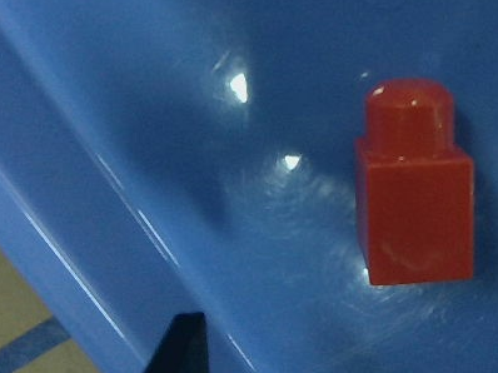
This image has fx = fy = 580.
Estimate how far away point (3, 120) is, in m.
0.160
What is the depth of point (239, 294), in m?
0.197
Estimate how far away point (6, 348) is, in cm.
19.5
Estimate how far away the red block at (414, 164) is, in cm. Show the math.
Actual size ≈ 6.0 cm
Opposite edges: (412, 79), (417, 281)
Size in pixels = √((417 − 412)² + (281 − 79)²) = 202 px
Depth = focal length × actual size ÷ size in pixels = 580 × 6.0 ÷ 202 = 17.2 cm
